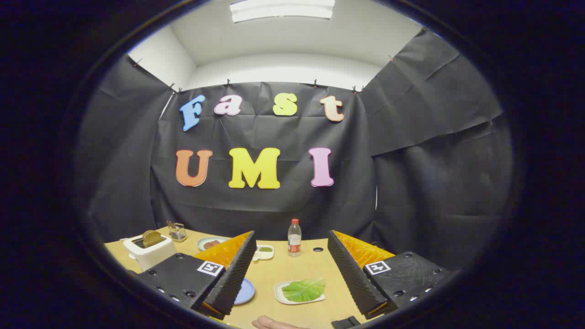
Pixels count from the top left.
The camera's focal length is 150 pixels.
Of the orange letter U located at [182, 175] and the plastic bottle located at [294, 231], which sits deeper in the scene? the orange letter U
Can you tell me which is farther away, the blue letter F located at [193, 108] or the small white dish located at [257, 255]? the blue letter F
